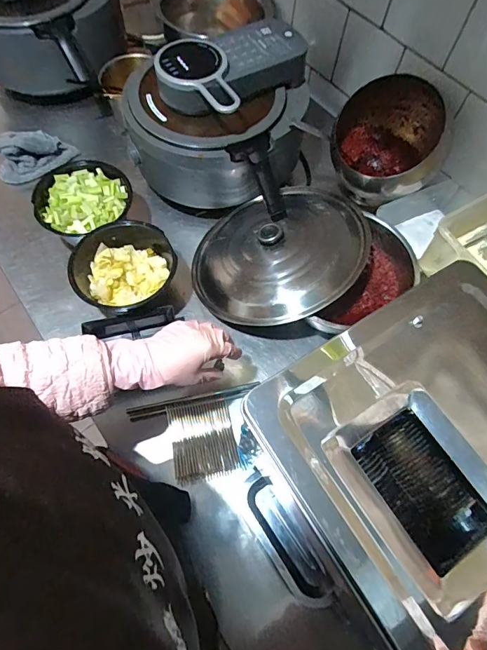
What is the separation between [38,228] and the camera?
76.6 cm

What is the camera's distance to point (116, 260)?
27.60 inches

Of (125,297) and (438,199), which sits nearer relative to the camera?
(125,297)

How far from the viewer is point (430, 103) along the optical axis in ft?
2.494

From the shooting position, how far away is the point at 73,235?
0.669 metres

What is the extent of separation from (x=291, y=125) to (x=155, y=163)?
9.60 inches

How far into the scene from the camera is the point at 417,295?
1.245 ft

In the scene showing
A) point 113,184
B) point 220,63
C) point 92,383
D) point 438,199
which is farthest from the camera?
point 438,199

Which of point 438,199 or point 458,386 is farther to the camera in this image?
point 438,199

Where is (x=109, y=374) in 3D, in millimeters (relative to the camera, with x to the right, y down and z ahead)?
(-144, 53, 428)

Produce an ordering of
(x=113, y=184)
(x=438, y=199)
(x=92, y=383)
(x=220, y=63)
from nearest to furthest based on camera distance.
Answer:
1. (x=92, y=383)
2. (x=220, y=63)
3. (x=113, y=184)
4. (x=438, y=199)

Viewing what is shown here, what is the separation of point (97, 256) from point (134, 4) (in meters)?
0.845

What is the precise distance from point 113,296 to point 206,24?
2.505ft

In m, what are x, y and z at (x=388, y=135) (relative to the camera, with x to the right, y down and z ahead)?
(0.308, -0.402, 0.835)

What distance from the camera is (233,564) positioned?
1.846 feet

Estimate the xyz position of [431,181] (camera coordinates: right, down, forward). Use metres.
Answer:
(0.358, -0.272, 0.747)

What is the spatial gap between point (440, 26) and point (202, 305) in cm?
62.4

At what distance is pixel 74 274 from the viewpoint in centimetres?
65.5

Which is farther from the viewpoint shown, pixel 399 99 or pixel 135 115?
pixel 399 99

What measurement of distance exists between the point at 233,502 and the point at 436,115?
31.70 inches

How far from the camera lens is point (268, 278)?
65.1cm

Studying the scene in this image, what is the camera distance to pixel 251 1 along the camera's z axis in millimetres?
901

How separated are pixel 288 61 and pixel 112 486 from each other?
2.314 ft
